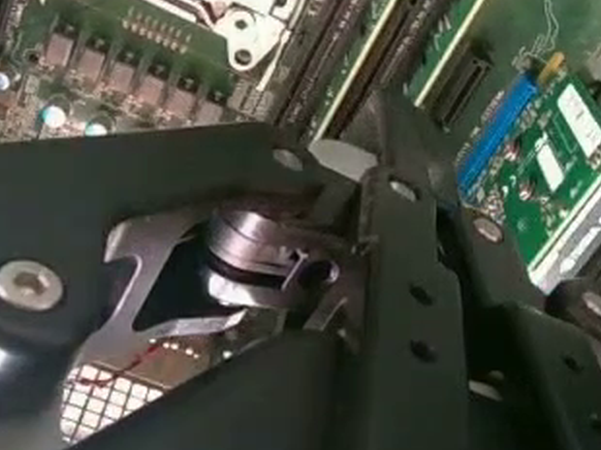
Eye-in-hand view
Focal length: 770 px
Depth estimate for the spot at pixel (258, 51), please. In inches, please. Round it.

10

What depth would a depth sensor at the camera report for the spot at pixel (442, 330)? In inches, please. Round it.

4

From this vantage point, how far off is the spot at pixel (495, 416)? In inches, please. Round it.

4

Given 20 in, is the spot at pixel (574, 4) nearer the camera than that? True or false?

True

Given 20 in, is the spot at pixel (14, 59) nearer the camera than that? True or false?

True

